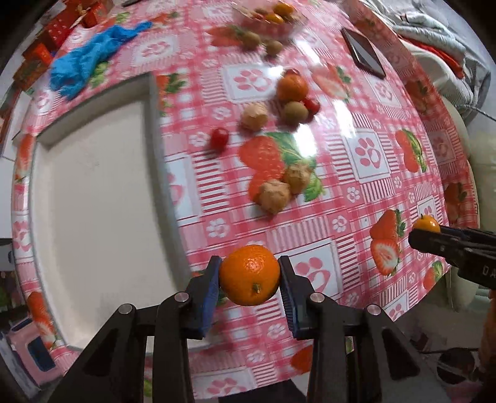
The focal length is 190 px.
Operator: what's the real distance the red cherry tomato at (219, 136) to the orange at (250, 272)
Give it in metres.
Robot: Looks like 0.12 m.
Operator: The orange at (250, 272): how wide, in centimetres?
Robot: My estimate is 3 cm.
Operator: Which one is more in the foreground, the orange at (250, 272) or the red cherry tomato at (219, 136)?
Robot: The orange is nearer the lens.
